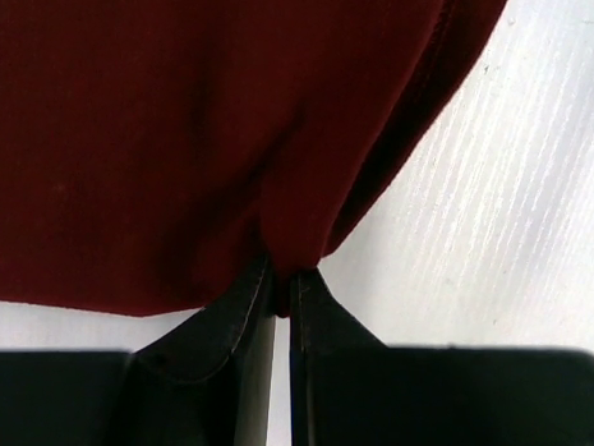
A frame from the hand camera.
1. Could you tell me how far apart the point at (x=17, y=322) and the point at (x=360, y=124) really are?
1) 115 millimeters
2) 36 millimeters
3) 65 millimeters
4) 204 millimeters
1) 115 millimeters
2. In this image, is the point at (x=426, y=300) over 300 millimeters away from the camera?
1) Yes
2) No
2) No
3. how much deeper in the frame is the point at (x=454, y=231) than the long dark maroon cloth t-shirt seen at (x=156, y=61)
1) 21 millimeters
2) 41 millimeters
2) 41 millimeters
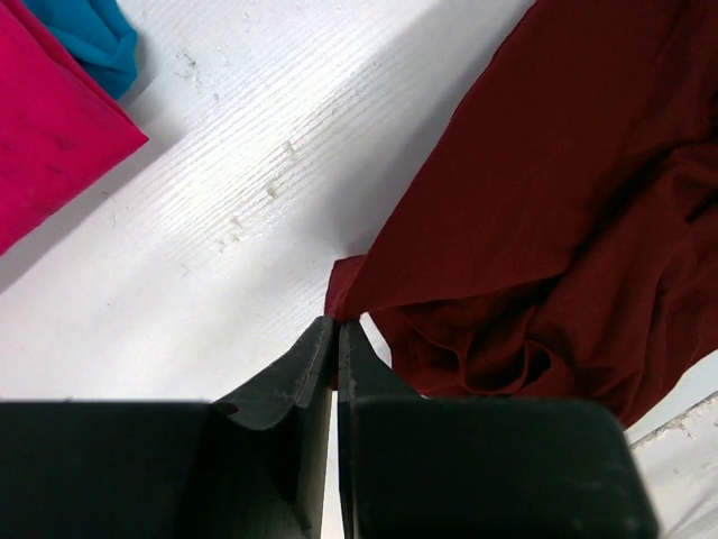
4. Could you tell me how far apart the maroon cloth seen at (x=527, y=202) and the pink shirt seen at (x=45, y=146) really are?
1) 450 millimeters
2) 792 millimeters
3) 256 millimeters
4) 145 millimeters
3) 256 millimeters
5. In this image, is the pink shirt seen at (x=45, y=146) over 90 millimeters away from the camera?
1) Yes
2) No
1) Yes
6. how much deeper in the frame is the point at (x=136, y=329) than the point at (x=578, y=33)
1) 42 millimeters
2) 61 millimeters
2) 61 millimeters
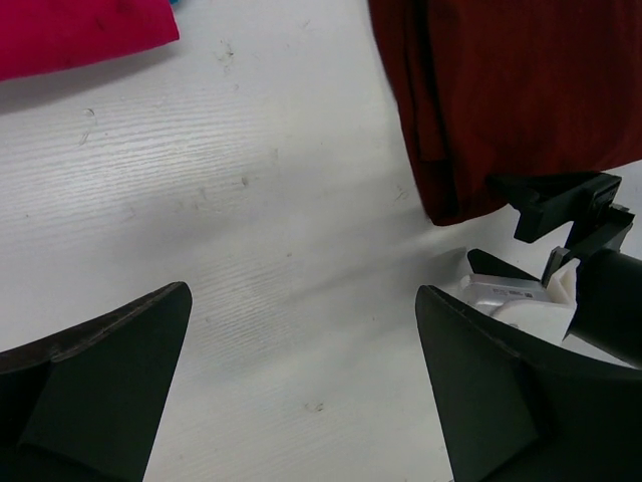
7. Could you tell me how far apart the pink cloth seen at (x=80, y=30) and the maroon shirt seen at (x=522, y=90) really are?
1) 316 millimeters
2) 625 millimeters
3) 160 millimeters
1) 316 millimeters
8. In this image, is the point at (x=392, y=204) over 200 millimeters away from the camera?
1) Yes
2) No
1) Yes
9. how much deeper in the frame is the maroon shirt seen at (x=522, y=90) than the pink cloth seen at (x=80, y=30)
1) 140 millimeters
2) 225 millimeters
1) 140 millimeters
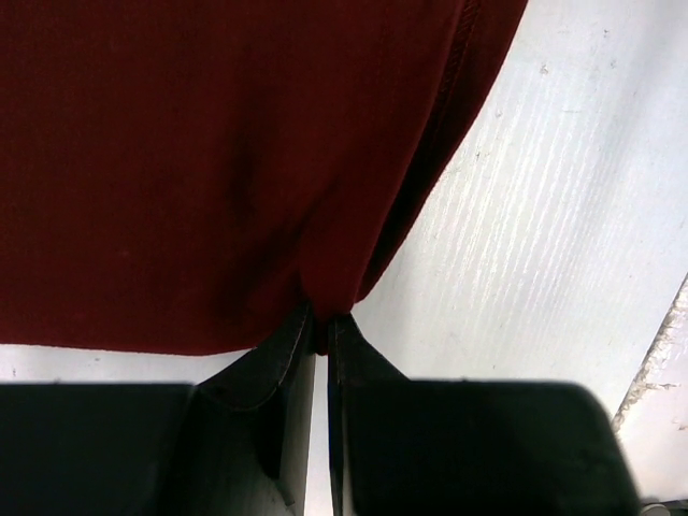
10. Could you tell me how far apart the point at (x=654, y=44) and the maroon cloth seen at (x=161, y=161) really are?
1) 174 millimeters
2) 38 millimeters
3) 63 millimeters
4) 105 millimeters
1) 174 millimeters
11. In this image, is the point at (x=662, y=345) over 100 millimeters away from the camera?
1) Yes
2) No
1) Yes
